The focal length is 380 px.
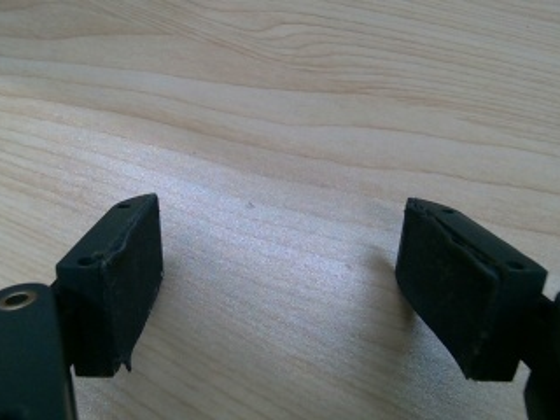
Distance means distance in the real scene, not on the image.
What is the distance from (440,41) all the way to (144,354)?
6.23 inches

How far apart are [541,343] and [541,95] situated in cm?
11.7

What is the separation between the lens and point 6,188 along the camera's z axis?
4.33 inches

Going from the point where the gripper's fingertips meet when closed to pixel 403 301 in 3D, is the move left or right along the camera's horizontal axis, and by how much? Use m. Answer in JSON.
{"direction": "right", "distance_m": 0.033}

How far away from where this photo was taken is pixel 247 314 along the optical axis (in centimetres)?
9.9

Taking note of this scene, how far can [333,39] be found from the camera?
154mm

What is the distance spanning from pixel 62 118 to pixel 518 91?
0.544 ft

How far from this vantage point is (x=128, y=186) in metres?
0.11

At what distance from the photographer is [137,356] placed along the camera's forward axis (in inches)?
3.59

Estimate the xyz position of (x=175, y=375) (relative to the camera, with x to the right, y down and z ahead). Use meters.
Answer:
(-0.025, 0.040, 0.090)

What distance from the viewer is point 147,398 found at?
0.09m

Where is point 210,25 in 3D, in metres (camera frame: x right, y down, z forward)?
(-0.028, -0.075, 0.153)

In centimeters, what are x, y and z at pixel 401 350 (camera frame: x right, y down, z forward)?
(3.0, 3.6, 9.8)

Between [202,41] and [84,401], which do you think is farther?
[202,41]

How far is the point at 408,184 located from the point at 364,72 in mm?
50

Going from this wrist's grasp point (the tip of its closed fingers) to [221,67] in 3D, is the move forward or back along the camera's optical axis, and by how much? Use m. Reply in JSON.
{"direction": "forward", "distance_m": 0.029}

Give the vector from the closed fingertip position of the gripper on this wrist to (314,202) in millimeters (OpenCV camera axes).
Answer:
(11, -11, 4)

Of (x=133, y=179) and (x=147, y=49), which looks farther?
(x=147, y=49)

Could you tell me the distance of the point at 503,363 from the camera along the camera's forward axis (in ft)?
0.23

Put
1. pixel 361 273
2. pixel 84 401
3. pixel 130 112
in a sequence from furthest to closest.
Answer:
pixel 130 112 > pixel 361 273 > pixel 84 401

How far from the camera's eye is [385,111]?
0.14 metres

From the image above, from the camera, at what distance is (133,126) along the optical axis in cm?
12.5

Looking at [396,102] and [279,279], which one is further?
[396,102]

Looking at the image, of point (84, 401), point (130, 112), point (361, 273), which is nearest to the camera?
point (84, 401)

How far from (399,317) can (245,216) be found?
50 millimetres

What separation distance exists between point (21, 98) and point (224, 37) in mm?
79

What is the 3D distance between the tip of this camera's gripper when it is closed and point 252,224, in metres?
0.009
